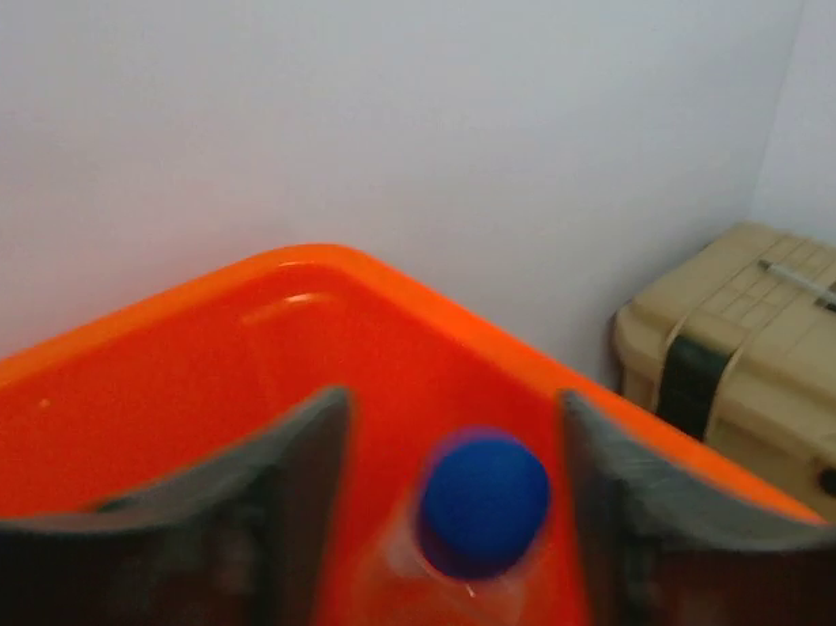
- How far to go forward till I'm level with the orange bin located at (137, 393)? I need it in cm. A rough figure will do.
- 6 centimetres or so.
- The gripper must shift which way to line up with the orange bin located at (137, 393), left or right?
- For the orange bin located at (137, 393), it's left.
